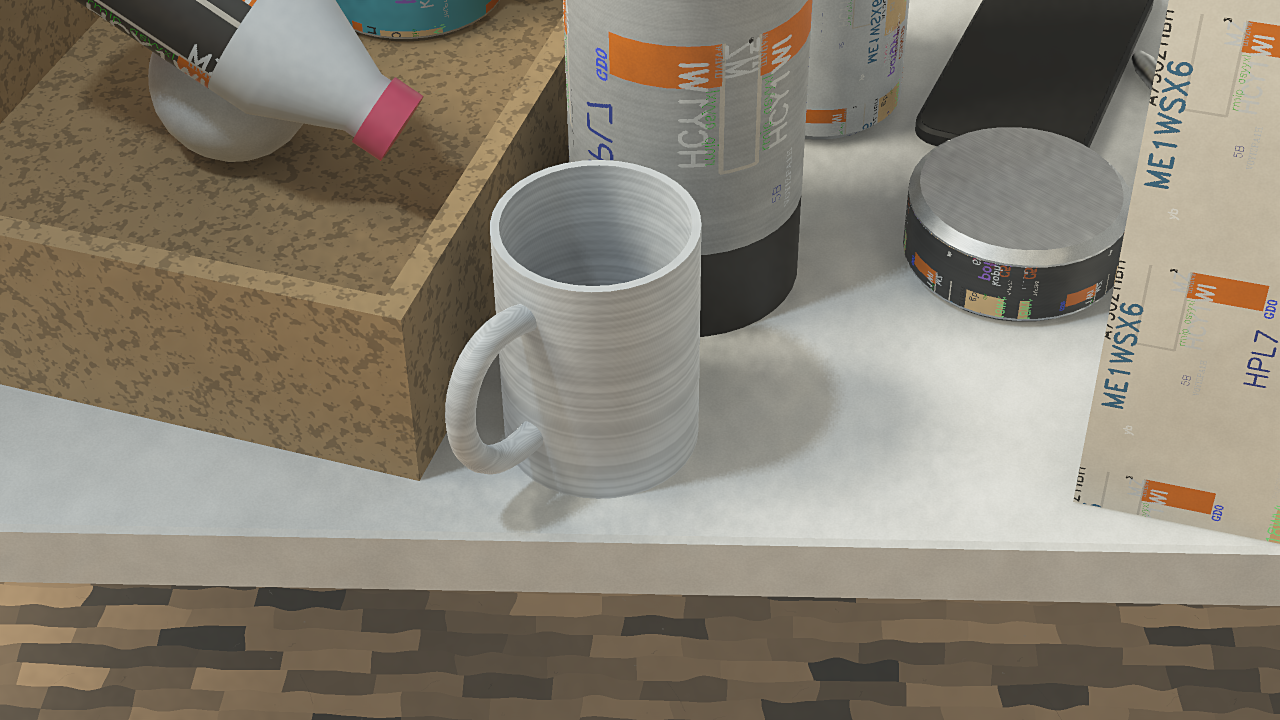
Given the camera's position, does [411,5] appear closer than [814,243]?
No

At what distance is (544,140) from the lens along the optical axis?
78.4 cm

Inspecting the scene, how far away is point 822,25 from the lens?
82.6 cm

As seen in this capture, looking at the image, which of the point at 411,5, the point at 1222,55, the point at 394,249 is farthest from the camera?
the point at 411,5

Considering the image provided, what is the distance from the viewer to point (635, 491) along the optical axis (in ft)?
2.355

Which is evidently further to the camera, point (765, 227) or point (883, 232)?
point (883, 232)

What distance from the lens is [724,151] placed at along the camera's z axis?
0.722 m

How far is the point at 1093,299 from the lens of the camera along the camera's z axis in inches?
30.81

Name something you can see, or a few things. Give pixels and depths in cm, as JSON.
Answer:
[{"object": "mug", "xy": [588, 346], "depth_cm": 66.9}]

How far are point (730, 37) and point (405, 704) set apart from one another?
1145 millimetres

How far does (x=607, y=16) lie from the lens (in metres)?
0.694

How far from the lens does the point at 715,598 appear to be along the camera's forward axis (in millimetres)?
1824

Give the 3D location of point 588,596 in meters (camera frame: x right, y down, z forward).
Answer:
(-0.046, 0.209, 1.827)

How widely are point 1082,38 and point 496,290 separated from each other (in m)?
0.352

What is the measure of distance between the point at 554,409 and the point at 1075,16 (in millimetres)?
364

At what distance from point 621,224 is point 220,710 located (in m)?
1.129

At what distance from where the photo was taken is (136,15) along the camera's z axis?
762mm

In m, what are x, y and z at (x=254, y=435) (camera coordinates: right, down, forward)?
(-0.137, 0.027, 0.736)
